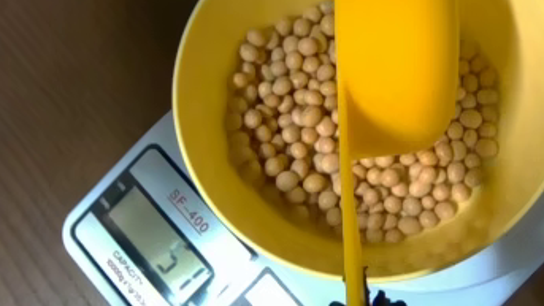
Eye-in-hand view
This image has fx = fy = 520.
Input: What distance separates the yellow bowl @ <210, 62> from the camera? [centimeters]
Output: I'd estimate 17.6 cm.
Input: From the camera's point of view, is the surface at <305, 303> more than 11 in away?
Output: No.
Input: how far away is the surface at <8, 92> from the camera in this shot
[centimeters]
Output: About 27.6 cm from the camera.
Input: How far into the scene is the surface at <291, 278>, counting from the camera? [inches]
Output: Looks like 8.1 in.
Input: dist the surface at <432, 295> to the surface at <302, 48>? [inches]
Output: Looks like 4.1 in.
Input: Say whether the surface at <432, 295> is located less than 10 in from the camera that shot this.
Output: Yes.
